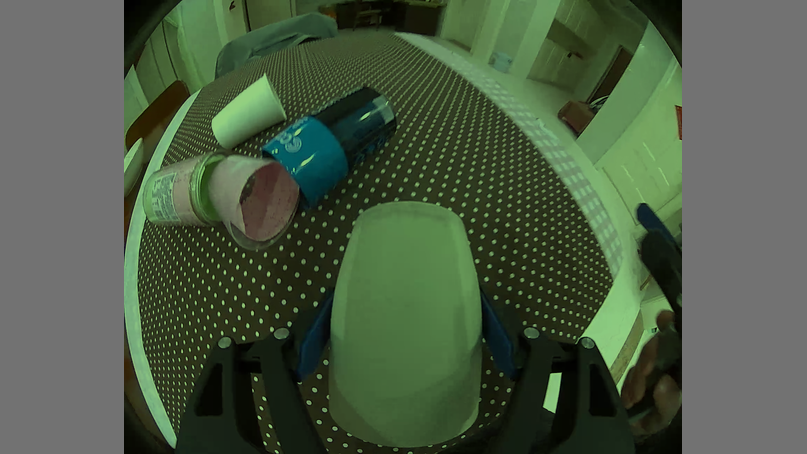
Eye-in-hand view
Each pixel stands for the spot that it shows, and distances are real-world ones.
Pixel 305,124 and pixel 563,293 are 0.264 m apart.
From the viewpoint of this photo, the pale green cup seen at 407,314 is 0.069 m away.
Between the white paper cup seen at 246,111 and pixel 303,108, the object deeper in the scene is pixel 303,108.
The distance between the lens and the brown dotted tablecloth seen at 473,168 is 0.207 m.
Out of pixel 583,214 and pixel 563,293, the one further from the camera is pixel 583,214.
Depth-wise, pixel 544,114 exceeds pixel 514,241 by 1.518 m.
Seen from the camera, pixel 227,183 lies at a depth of 0.109 m.
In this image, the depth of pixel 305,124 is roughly 0.126 m.
